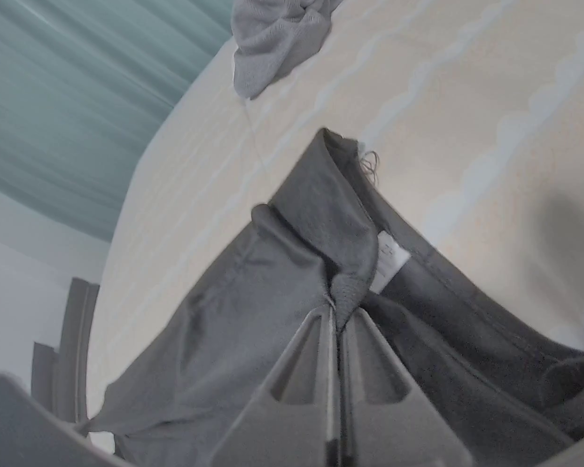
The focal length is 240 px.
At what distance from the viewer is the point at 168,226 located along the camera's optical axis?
0.380 m

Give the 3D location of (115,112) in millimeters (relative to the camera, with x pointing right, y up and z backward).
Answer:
(-1204, 723, -1318)

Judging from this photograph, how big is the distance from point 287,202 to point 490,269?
114 mm

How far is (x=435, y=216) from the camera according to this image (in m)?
0.103

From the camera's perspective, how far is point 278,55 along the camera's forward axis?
0.240 meters

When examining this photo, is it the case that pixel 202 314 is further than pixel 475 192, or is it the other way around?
pixel 202 314

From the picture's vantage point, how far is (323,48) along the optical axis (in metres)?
0.228

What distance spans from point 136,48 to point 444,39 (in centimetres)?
166.1

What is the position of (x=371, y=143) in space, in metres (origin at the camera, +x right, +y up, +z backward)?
(0.050, 0.056, -0.142)

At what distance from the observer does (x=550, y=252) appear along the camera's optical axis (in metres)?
0.063

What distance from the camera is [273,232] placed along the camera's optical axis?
0.149m

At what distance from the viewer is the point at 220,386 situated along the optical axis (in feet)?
0.515

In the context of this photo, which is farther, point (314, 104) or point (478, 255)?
point (314, 104)

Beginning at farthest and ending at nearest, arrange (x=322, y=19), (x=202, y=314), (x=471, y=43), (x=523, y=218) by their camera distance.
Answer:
(x=322, y=19), (x=202, y=314), (x=471, y=43), (x=523, y=218)

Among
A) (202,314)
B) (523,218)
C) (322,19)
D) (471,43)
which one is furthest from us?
(322,19)

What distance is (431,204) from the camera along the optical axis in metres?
0.106

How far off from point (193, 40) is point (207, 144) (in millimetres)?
1269

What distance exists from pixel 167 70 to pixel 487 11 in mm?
1648

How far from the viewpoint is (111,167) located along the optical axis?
1618 mm

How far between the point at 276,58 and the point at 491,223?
0.282 meters

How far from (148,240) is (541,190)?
1.783ft

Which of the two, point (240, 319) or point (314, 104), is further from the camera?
point (314, 104)

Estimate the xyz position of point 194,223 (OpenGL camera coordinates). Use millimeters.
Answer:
(-121, 9, -300)
